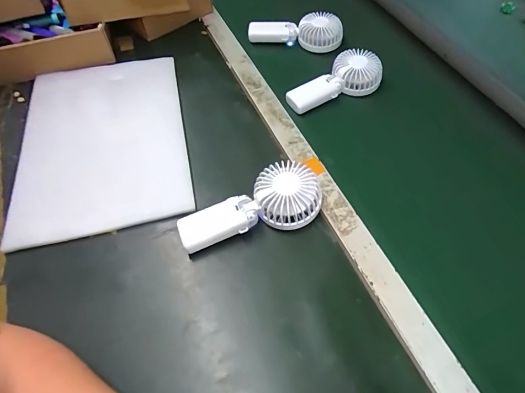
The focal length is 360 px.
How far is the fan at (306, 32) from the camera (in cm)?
74.5
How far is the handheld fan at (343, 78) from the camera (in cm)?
63.8
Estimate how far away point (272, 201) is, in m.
0.439
